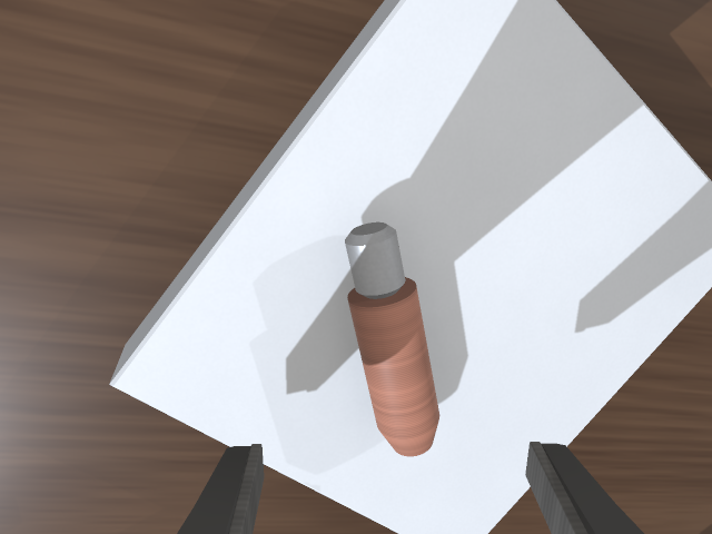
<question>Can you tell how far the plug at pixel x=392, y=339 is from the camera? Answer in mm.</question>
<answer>roughly 111 millimetres</answer>
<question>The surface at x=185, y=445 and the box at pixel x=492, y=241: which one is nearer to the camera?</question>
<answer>the box at pixel x=492, y=241</answer>
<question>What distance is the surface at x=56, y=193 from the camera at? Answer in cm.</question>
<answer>roughly 12.2 centimetres</answer>
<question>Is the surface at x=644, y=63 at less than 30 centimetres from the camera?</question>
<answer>yes</answer>
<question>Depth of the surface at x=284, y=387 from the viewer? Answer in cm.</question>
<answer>roughly 12.5 centimetres</answer>
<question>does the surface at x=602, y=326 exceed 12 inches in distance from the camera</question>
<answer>no</answer>
